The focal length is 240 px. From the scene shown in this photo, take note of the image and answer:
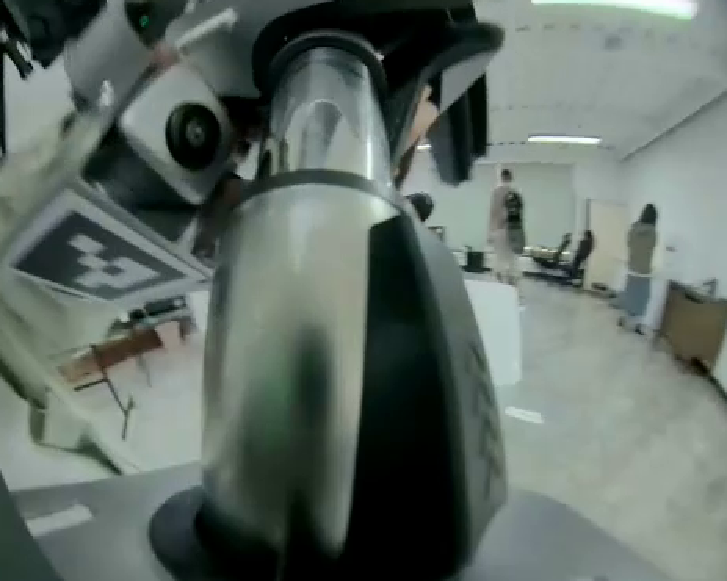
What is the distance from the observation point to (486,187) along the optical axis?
17.465 feet

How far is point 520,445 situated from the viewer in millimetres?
1004

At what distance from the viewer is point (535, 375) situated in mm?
1660

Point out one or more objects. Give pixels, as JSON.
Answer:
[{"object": "wand", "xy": [285, 384]}]

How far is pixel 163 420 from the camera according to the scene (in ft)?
3.39

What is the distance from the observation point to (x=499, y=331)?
1.03m

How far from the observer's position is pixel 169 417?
107.4 centimetres

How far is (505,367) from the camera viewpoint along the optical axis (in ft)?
2.43

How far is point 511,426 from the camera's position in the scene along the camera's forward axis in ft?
3.75

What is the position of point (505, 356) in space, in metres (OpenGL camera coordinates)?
(0.528, -0.223, -0.810)
